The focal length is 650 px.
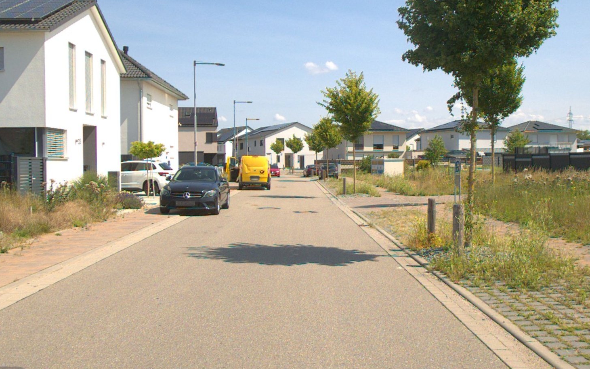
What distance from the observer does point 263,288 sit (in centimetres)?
815

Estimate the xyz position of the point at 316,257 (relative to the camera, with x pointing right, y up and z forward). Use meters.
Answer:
(0.36, -1.17, 11.03)

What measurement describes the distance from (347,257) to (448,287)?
3.01 meters

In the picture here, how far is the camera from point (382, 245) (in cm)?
1266

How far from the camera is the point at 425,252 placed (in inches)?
432

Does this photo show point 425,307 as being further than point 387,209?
No

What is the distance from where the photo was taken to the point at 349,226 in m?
16.6

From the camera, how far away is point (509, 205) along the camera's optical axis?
17162mm

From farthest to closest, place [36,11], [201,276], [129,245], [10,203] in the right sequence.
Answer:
[36,11], [10,203], [129,245], [201,276]

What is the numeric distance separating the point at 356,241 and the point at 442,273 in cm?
424

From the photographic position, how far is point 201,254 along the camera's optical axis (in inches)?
446

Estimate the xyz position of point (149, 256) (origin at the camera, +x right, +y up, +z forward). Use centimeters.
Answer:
(-244, -114, 1109)

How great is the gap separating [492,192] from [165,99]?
2717 cm

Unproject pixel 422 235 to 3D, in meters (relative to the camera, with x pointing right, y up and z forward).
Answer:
(2.39, -0.91, 12.19)

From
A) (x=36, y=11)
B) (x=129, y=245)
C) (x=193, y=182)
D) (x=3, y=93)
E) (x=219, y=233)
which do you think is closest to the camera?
(x=129, y=245)

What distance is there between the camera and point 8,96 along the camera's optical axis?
2132cm

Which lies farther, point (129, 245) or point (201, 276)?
point (129, 245)

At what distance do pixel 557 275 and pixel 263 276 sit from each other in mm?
3910

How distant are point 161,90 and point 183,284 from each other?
3335 centimetres

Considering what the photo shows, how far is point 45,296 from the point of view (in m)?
7.83

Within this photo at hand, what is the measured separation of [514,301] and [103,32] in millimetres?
23968

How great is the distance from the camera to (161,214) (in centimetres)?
1975

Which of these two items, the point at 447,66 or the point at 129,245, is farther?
the point at 129,245
